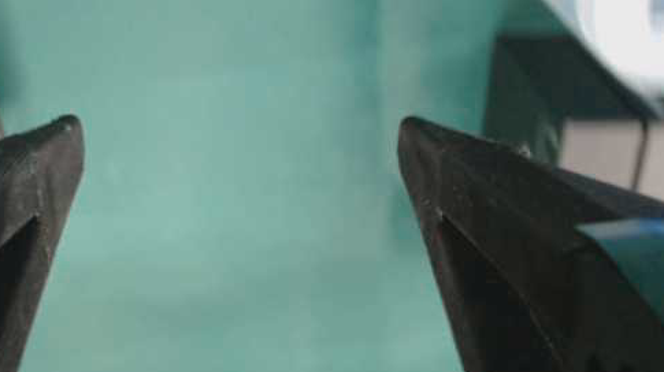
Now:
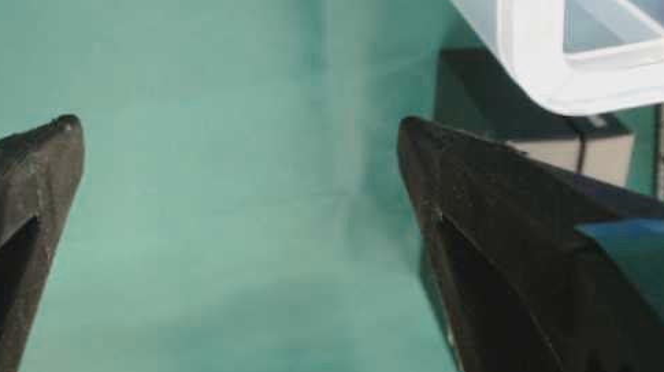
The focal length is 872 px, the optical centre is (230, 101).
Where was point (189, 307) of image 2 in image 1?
[225, 288]
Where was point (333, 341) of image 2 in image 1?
[368, 332]
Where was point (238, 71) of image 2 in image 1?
[289, 46]
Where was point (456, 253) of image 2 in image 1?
on the gripper
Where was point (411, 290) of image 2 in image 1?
hidden
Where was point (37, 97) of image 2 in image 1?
[86, 62]
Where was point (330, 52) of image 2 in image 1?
[384, 31]
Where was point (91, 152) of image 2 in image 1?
[135, 122]
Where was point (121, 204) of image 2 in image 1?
[162, 177]
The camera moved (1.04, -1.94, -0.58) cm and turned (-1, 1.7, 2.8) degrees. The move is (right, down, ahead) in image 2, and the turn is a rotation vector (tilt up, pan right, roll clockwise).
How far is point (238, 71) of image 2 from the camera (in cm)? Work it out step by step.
Match in image 1: (289, 46)
Lens distortion: small
With the camera's turn undone = (289, 46) rotated by (1, -1.7, -2.8) degrees = (260, 29)
Disparity in y = 29 - 71 = -42 px
Pixels from centre = 29 - 101 = -72 px
Depth = (focal length * move down - pixels from centre * move ahead) / disparity = (872 * (-1.94) - (-72) * (-0.58)) / (-42) = (-1691.68 - 41.76) / (-42) = -1733.44 / (-42) = 41.3 cm
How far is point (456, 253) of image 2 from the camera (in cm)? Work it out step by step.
Match in image 1: it moves with the camera, so can't triangulate
Depth by eye ~ 13.9 cm
